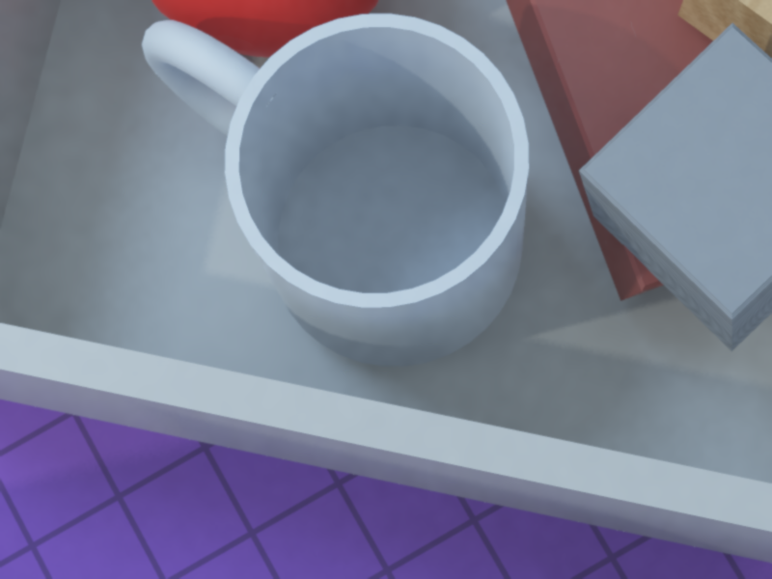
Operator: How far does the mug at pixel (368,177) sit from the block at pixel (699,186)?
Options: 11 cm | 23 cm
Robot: 11 cm
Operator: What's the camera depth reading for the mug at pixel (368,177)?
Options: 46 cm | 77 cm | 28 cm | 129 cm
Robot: 46 cm
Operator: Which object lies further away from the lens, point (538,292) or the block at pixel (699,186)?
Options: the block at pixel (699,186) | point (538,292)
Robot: point (538,292)
